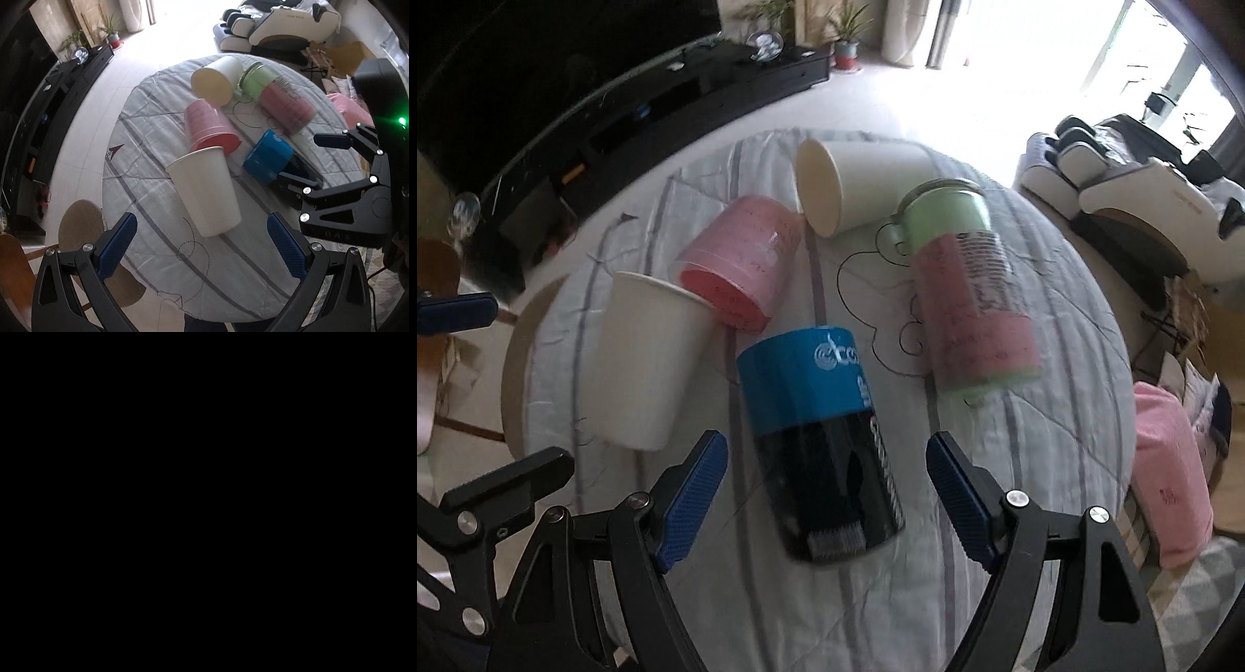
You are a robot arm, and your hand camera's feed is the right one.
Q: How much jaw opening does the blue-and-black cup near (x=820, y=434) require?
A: The blue-and-black cup near (x=820, y=434) is roughly 5.8 centimetres across.
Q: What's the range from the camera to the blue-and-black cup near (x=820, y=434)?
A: The blue-and-black cup near (x=820, y=434) sits 12.9 centimetres from the camera.
